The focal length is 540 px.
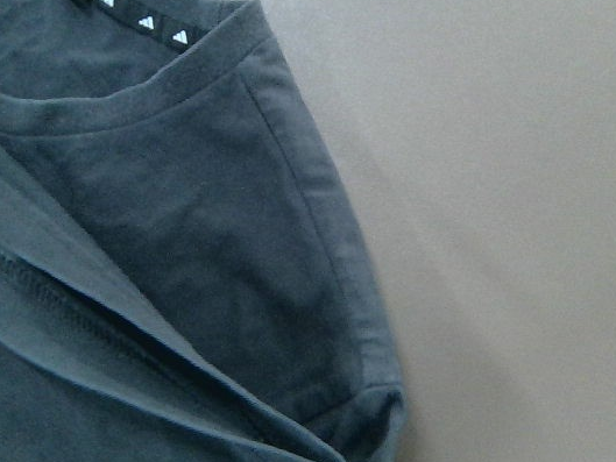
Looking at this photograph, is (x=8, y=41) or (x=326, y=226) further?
(x=8, y=41)

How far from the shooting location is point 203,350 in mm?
203

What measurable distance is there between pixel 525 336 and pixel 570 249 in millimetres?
34

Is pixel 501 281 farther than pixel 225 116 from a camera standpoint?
No

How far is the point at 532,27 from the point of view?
0.661 feet

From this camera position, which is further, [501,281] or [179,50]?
[179,50]

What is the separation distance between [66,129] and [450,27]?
0.16 metres

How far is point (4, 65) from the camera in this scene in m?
0.23

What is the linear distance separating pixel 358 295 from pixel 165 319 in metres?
0.07

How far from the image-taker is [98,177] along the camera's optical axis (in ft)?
0.72

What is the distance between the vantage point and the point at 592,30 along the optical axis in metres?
0.20

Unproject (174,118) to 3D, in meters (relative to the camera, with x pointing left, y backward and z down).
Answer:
(0.055, -0.219, -0.046)

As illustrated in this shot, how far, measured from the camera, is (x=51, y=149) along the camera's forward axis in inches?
8.74

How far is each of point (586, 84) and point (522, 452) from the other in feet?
0.43

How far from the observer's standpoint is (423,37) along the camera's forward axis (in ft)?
0.68

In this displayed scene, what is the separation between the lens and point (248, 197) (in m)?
0.21

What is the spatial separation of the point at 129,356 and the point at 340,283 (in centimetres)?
8.2

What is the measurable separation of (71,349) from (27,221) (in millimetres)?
53

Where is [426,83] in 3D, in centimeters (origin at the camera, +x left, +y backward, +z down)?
(-4.5, -20.3, -5.6)

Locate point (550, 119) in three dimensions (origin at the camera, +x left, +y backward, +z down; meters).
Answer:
(-0.088, -0.196, -0.041)

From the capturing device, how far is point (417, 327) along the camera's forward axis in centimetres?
19.2
